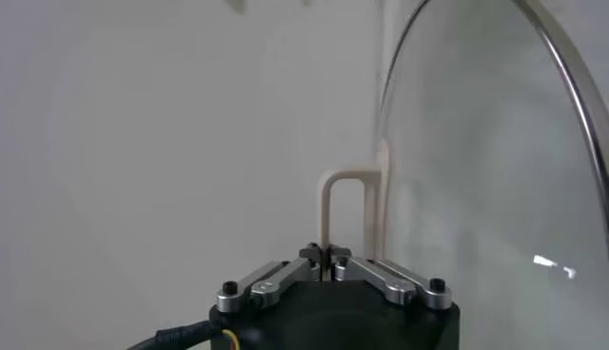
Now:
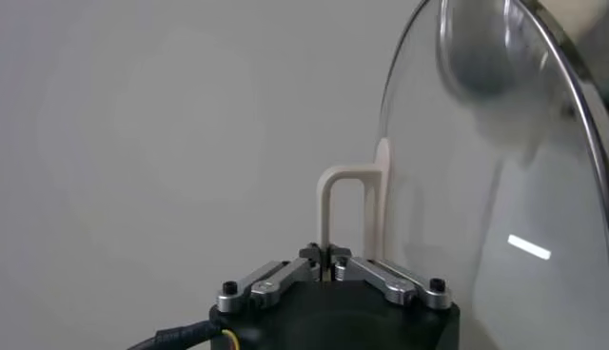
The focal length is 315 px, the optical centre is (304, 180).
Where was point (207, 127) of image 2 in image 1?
[87, 94]
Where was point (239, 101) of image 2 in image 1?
[115, 64]
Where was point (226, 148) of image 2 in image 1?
[108, 114]
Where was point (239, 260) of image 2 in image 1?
[133, 230]
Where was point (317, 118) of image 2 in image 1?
[192, 76]
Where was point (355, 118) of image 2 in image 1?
[229, 73]
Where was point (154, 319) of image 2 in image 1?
[52, 303]
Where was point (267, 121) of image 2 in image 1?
[145, 83]
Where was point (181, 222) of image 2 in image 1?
[70, 195]
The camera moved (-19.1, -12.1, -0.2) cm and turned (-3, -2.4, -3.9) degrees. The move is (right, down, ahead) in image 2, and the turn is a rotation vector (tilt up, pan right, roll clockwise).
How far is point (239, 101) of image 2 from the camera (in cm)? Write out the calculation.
In image 1: (115, 64)
Lens distortion: small
Without the rotation = (115, 64) rotated by (3, 2.4, 3.9) degrees = (137, 36)
Disparity in x = 137 - 239 = -102 px
Pixels from centre = 137 - 304 = -167 px
Depth = (focal length * move right - pixels from centre * move ahead) / disparity = (315 * (-19.1) - (-167) * (-0.2)) / (-102) = (-6016.5 - 33.4) / (-102) = -6049.9 / (-102) = 59.3 cm
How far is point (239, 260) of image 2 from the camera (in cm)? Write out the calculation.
In image 1: (133, 230)
Lens distortion: small
Without the rotation = (133, 230) rotated by (3, 2.4, 3.9) degrees = (148, 201)
Disparity in x = 148 - 239 = -91 px
Pixels from centre = 148 - 304 = -156 px
Depth = (focal length * move right - pixels from centre * move ahead) / disparity = (315 * (-19.1) - (-156) * (-0.2)) / (-91) = (-6016.5 - 31.2) / (-91) = -6047.7 / (-91) = 66.5 cm
